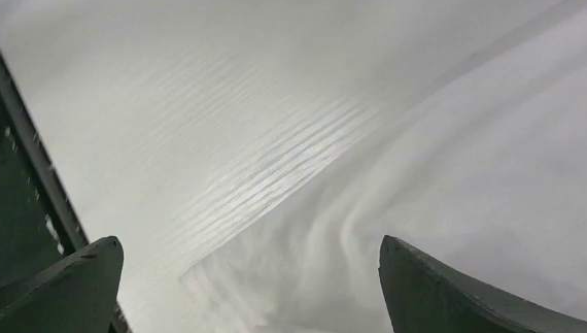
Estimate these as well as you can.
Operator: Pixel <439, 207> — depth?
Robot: 20.8cm.
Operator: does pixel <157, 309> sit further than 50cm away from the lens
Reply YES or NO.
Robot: NO.
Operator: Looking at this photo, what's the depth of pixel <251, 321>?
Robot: 22.6cm.
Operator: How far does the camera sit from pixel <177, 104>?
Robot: 25.7cm.
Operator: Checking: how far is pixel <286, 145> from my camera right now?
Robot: 23.4cm.
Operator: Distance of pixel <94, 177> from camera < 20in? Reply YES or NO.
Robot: YES.
